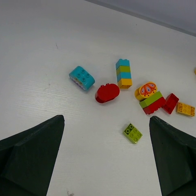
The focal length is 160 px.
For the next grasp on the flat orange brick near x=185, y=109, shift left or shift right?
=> right
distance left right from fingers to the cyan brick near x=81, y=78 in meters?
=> 0.07 m left or so.
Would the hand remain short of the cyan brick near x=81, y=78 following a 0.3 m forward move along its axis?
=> no
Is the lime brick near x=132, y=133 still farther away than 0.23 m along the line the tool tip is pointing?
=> no
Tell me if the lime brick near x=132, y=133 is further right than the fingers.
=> yes
